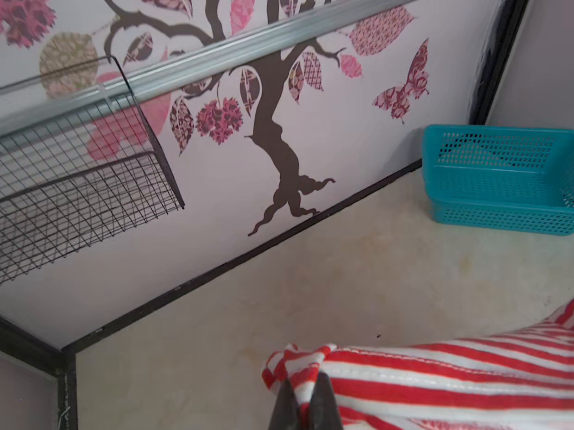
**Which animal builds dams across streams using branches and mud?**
The beaver builds dams from branches and mud.

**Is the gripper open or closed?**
It looks closed, pinching the cloth at its tip.

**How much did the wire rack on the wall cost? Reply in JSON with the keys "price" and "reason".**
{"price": null, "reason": "The photo doesn't show what the wire rack cost."}

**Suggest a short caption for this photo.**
Gripping fabric near a tree mural

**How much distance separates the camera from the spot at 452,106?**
0.857 m

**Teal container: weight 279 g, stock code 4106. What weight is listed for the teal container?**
279 g

